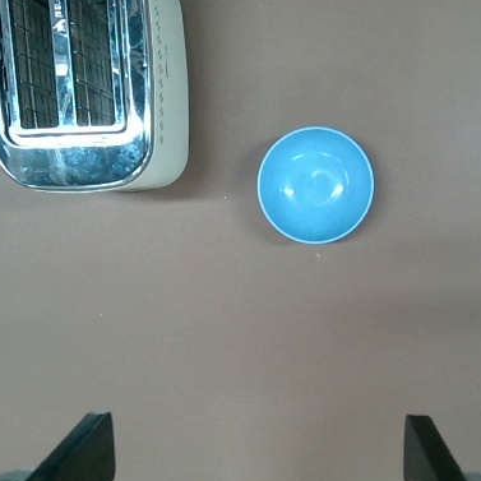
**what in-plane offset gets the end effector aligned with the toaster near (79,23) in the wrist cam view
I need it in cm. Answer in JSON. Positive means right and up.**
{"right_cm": -18.7, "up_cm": 25.5}

